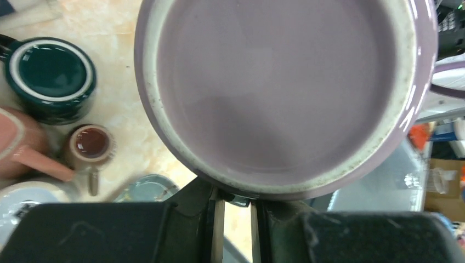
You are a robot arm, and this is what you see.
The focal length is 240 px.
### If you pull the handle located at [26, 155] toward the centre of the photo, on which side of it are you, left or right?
Right

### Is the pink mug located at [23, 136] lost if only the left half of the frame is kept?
No

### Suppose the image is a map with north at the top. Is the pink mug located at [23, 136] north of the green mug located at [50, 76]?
No

